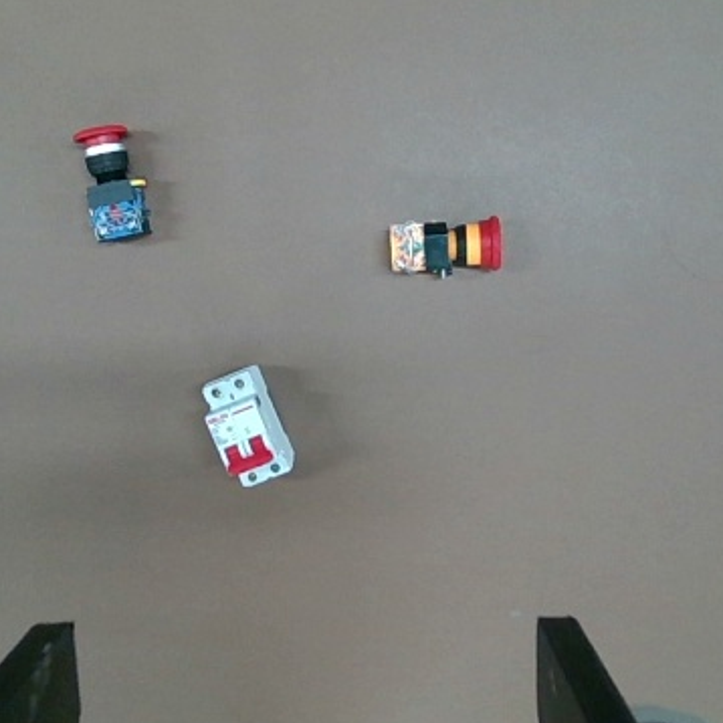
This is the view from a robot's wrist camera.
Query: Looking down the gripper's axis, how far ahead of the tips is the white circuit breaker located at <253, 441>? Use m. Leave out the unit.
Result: 0.353
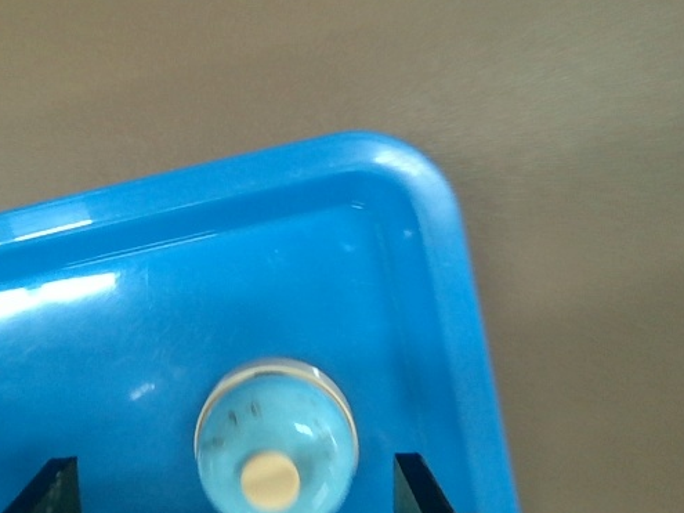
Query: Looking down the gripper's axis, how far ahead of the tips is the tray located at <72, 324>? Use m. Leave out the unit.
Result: 0.065
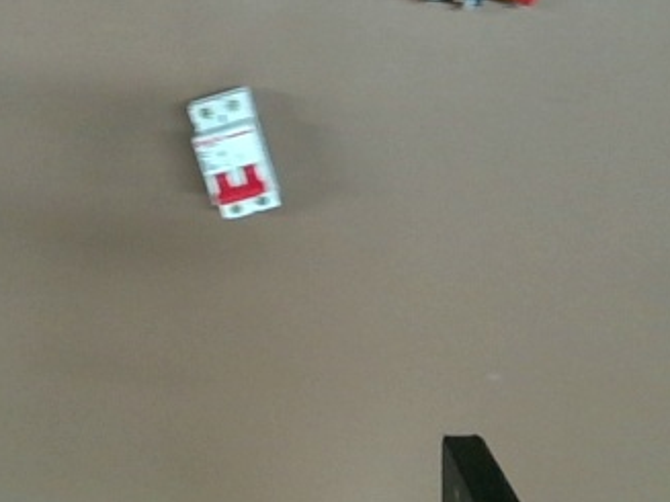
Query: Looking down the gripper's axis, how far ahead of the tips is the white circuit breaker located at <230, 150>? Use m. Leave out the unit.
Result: 0.317
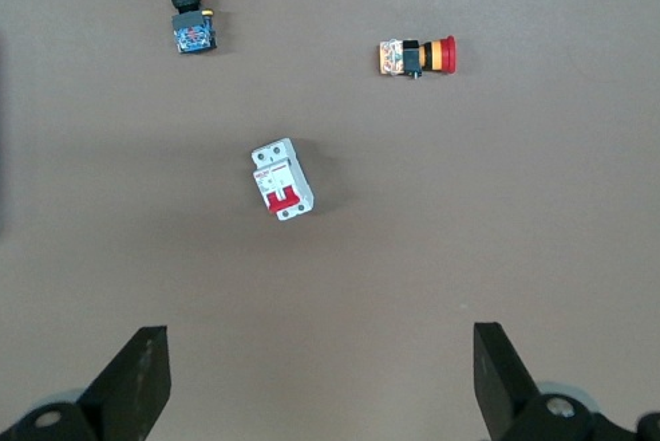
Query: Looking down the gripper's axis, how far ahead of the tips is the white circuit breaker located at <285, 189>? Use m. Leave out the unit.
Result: 0.341
